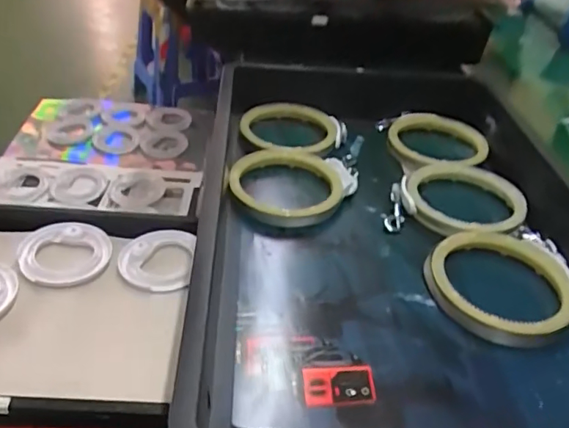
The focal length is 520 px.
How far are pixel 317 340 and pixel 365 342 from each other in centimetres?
3.9

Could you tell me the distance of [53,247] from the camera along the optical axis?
787 millimetres

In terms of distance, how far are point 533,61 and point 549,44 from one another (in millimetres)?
61

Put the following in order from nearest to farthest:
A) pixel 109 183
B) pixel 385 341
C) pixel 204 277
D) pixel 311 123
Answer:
pixel 204 277, pixel 385 341, pixel 311 123, pixel 109 183

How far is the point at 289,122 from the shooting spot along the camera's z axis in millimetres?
707

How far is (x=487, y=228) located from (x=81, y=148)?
117.4 centimetres

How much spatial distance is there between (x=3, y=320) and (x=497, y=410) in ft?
2.013

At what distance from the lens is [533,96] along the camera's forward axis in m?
1.288

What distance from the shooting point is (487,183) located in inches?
24.26

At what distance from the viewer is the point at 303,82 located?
748 millimetres

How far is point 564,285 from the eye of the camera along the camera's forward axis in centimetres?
47.9

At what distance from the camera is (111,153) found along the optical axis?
1.417 m

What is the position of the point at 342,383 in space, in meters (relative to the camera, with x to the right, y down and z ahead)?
(0.044, 0.129, 0.398)

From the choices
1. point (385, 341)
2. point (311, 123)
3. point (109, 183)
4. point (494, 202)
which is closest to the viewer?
point (385, 341)

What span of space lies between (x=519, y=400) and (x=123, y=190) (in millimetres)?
1018

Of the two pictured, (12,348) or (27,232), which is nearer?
(12,348)

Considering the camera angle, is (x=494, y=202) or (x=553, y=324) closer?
(x=553, y=324)

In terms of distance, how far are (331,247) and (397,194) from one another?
111 millimetres

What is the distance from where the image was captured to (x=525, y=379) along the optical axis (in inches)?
16.52

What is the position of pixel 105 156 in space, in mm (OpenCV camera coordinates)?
(-493, -160, 1415)

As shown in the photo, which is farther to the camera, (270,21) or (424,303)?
(270,21)

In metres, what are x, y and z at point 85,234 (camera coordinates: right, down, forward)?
(-0.314, 0.032, 0.807)

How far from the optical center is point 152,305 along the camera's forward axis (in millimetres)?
723
